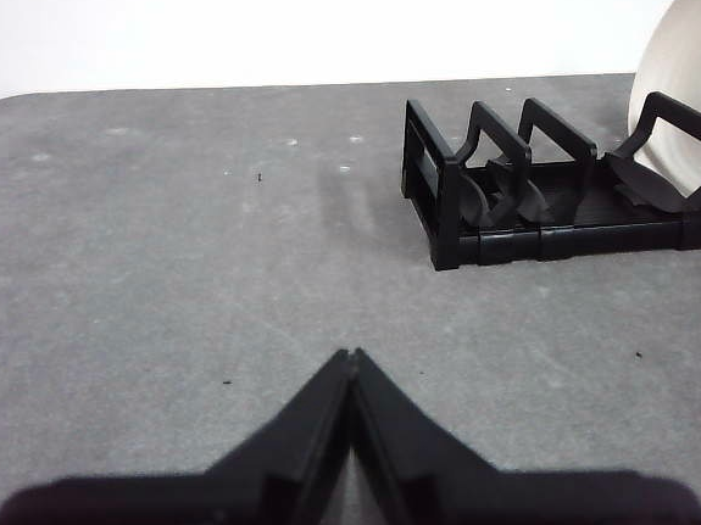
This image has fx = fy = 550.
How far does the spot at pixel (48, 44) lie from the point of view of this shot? about 66.0 cm
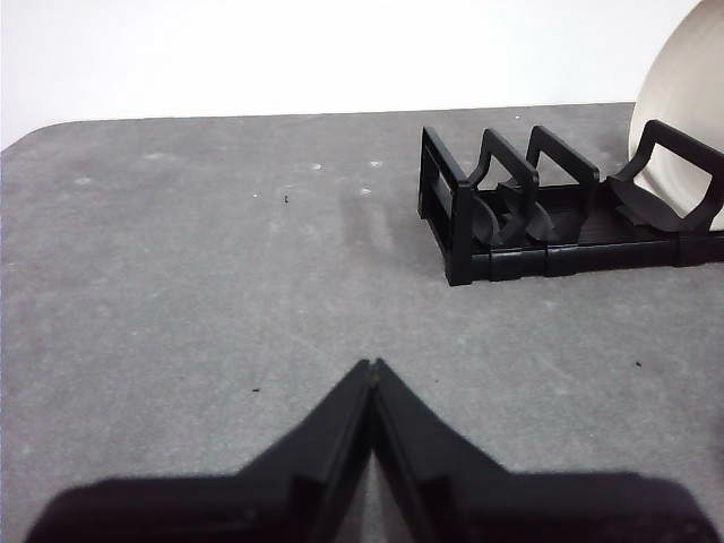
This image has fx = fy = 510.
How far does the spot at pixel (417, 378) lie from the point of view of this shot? about 29.0 cm
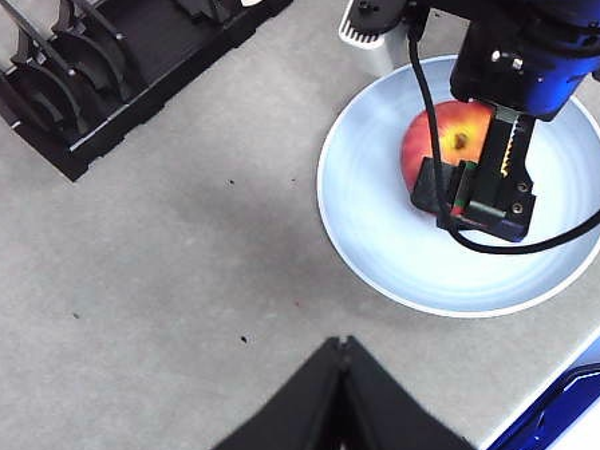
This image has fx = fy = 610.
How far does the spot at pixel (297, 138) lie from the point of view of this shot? about 47.1 cm
